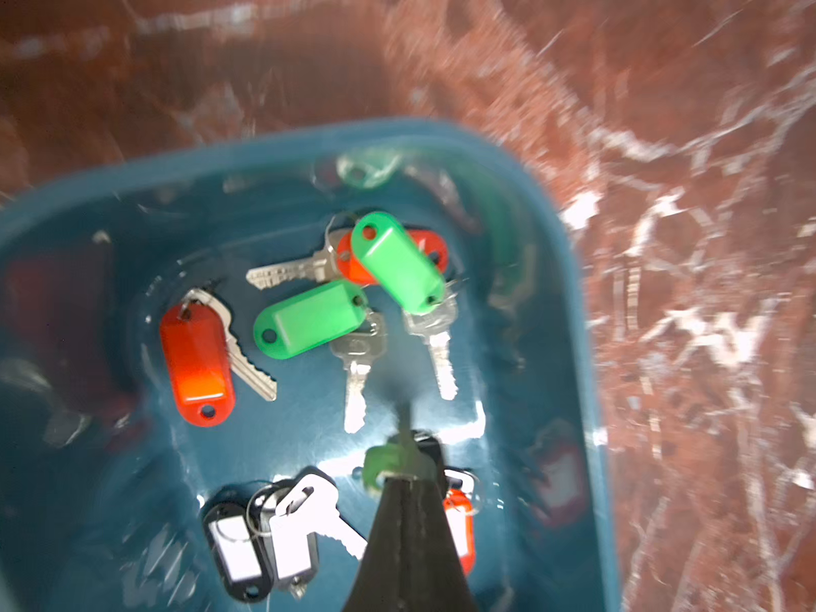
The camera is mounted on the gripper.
estimated depth of the red-tagged key at pixel (194, 334):
14 cm
the green-tagged key at pixel (319, 315) estimated length:
5 cm
the red-tagged key at pixel (194, 334) real-world length:
5 cm
the green-tagged key at pixel (319, 315) breadth:
2 cm
the green-tagged key at pixel (319, 315) z distance from camera:
14 cm
